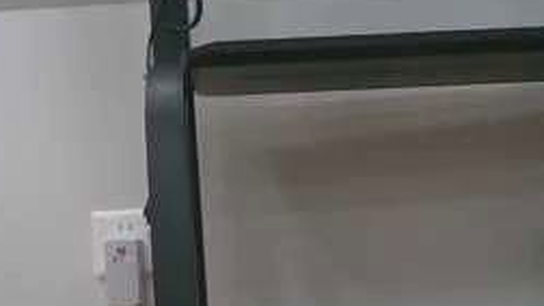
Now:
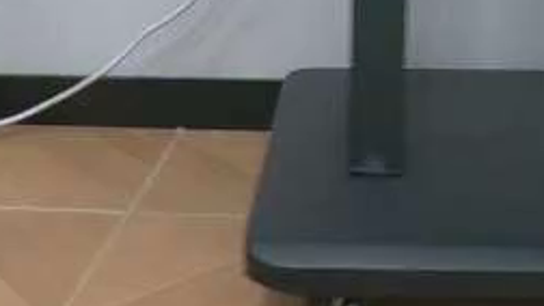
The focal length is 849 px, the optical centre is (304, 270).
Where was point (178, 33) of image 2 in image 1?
out of view
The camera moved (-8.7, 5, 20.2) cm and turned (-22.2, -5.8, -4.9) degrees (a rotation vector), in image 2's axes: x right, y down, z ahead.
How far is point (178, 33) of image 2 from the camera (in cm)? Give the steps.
Match in image 1: out of view, so can't triangulate
Estimated depth ≈ 94.9 cm
